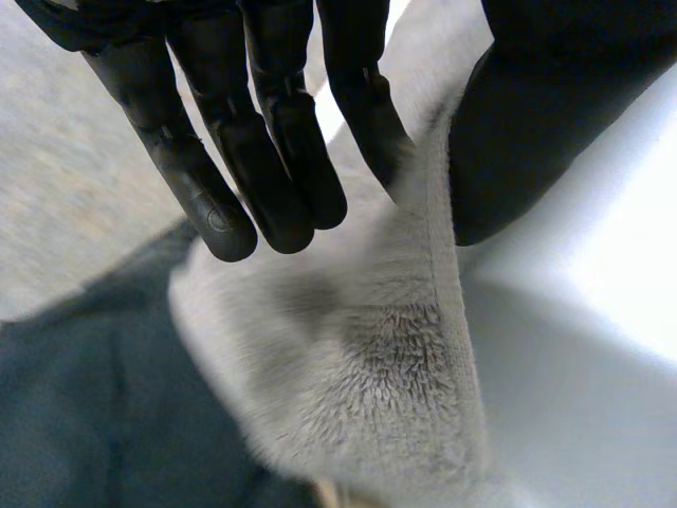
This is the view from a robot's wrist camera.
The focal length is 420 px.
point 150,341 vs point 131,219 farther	Point 131,219
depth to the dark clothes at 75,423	150 millimeters
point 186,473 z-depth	143 millimeters
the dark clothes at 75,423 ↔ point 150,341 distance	39 millimeters
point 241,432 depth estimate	159 millimeters
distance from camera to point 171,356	170 millimeters
